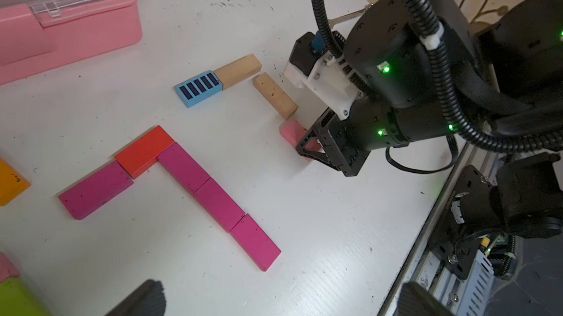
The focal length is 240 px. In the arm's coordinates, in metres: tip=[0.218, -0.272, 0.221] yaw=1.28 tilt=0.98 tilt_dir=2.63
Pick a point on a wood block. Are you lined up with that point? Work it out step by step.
Wood block: pixel (237, 68)
Spot straight below the gripper: (226, 289)
Offset right in the image ≈ -0.015 m (as if seen from straight overhead; perspective puts the point's pixel right of the landing spot)
Offset up in the image ≈ 0.283 m
Image right, in the arm's axes = (cos(yaw), sin(yaw)) = (cos(1.28), sin(1.28)) = (0.287, 0.958)
Image up, in the arm's axes = (-sin(yaw), cos(yaw)) = (-0.958, 0.287)
Move = offset right · image right + offset up · image up = -0.015 · (0.287, 0.958) + 0.283 · (-0.958, 0.287) = (-0.275, 0.067) m
Goal = tip + move = (0.218, -0.272) + (-0.275, 0.067) = (-0.057, -0.205) m
Length of the move = √((-0.275)² + 0.067²) = 0.283 m
Lined up (within 0.02 m)? 0.283 ≥ 0.02, so no
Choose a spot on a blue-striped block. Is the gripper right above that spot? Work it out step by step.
Blue-striped block: pixel (199, 88)
Spot straight below the gripper: (226, 289)
Offset right in the image ≈ -0.063 m
Offset up in the image ≈ 0.233 m
Image right, in the arm's axes = (cos(yaw), sin(yaw)) = (cos(1.28), sin(1.28)) = (0.287, 0.958)
Image up, in the arm's axes = (-sin(yaw), cos(yaw)) = (-0.958, 0.287)
Move = offset right · image right + offset up · image up = -0.063 · (0.287, 0.958) + 0.233 · (-0.958, 0.287) = (-0.241, 0.007) m
Goal = tip + move = (0.218, -0.272) + (-0.241, 0.007) = (-0.023, -0.265) m
Length of the move = √((-0.241)² + 0.007²) = 0.241 m
Lined up (within 0.02 m)? 0.241 ≥ 0.02, so no
